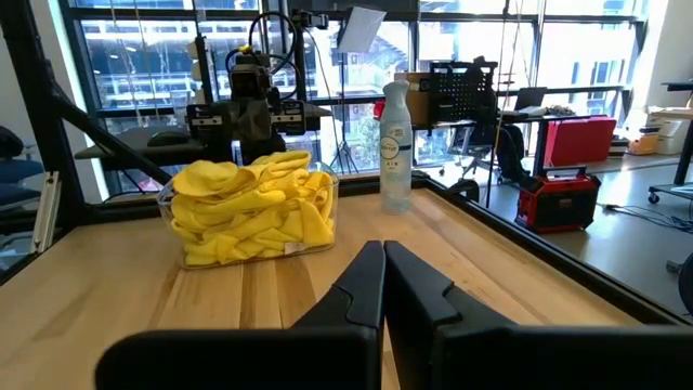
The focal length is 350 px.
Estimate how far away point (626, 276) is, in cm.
199.7
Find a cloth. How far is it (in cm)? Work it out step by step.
Position in the image: (251, 210)
Edges: (174, 216), (334, 199)
Apparent size = sqrt((334 - 174)^2 + (216 - 199)^2) = 161 px
Real size: about 23.0 cm
Depth = focal length * real size / apparent size = 350 * 23.0 / 161 = 50.0 cm
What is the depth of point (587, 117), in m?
3.872
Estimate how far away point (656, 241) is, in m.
2.396
